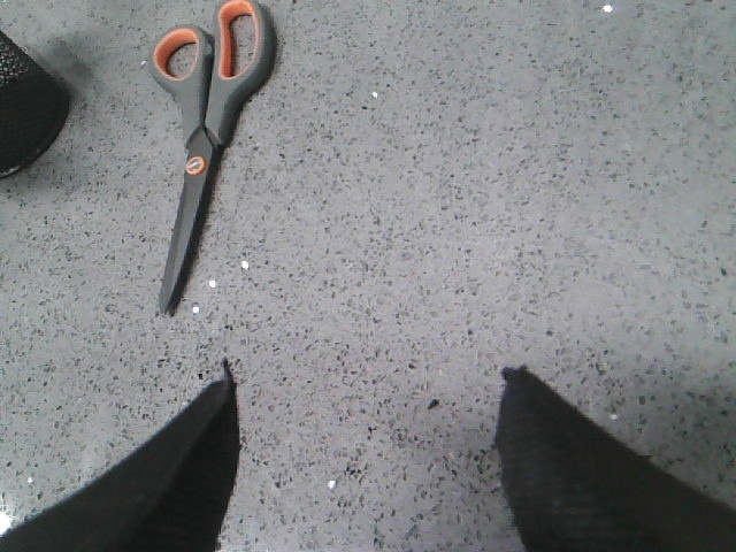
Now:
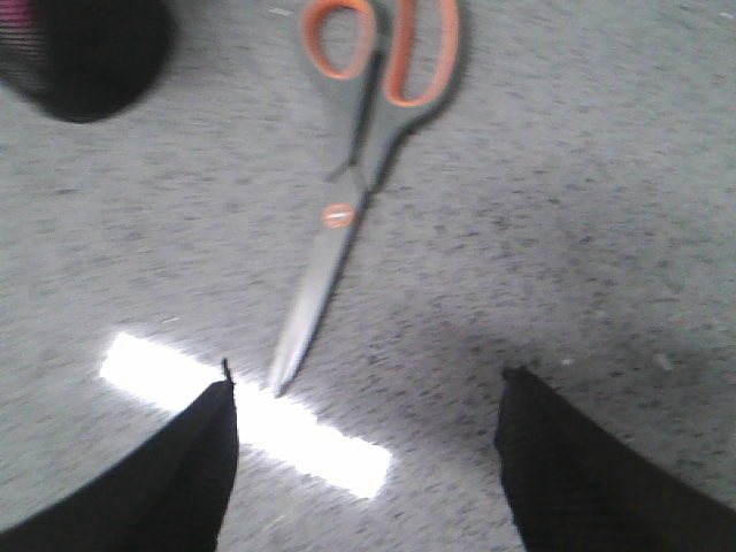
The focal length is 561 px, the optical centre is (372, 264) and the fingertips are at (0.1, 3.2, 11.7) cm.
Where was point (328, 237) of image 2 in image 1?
[192, 182]
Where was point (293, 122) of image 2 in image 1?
[161, 124]
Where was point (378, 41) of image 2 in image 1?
[209, 50]
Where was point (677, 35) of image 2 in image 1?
out of view
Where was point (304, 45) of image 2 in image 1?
[157, 68]
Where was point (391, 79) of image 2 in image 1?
[221, 66]
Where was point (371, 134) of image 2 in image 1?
[213, 104]
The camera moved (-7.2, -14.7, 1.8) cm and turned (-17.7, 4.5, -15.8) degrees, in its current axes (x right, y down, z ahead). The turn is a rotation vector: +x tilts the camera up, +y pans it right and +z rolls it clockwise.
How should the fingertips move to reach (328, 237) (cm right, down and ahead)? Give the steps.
In image 1: (192, 182)
Lens distortion: small
Corrected for the turn = (192, 182) rotated by (17.7, -4.5, 15.8) degrees = (178, -76)
Parallax in y = -76 - 237 = -313 px
Pixels from centre = -76 - 264 = -340 px
Depth = (focal length * move down - pixels from centre * move ahead) / parallax = (561 * (-14.7) - (-340) * 1.8) / (-313) = (-8246.7 - (-612)) / (-313) = -7634.7 / (-313) = 24.4 cm
Right of the camera = (x - centre x) * depth / focal length = (328 - 372) * 24.4 / 561 = -1.9 cm
Down from the camera = (y - centre y) * depth / focal length = (237 - 264) * 24.4 / 561 = -1.2 cm
From the fingertips = (right, down, depth) - fingertips = (-1.9, -1.2, 24.4) - (0.1, 3.2, 11.7) = (-2.0, -4.4, 12.7) cm
Would closing now pinch that exact spot? no
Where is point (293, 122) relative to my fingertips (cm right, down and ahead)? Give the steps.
In image 1: (161, 124)
Lens distortion: small
Corrected for the turn = (161, 124) rotated by (17.7, -4.5, 15.8) degrees = (153, -164)
Parallax in y = -164 - 122 = -286 px
Pixels from centre = -164 - 264 = -428 px
Depth = (focal length * move down - pixels from centre * move ahead) / parallax = (561 * (-14.7) - (-428) * 1.8) / (-286) = (-8246.7 - (-770.4)) / (-286) = -7476.3 / (-286) = 26.1 cm
Right of the camera = (x - centre x) * depth / focal length = (293 - 372) * 26.1 / 561 = -3.7 cm
Down from the camera = (y - centre y) * depth / focal length = (122 - 264) * 26.1 / 561 = -6.6 cm
From the fingertips = (right, down, depth) - fingertips = (-3.7, -6.6, 26.1) - (0.1, 3.2, 11.7) = (-3.8, -9.8, 14.4) cm
Would closing now pinch that exact spot? no
